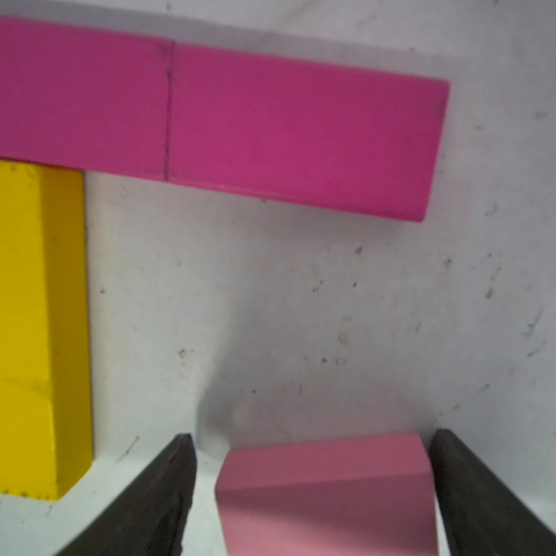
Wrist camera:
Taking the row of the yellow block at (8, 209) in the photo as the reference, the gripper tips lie below it.
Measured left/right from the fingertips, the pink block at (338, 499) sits 0.7 cm right.
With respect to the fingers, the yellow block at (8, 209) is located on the left.
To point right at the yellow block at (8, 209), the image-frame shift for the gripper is up.
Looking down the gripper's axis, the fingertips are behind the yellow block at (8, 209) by 1.4 cm.
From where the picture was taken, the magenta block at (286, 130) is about 7.1 cm away.
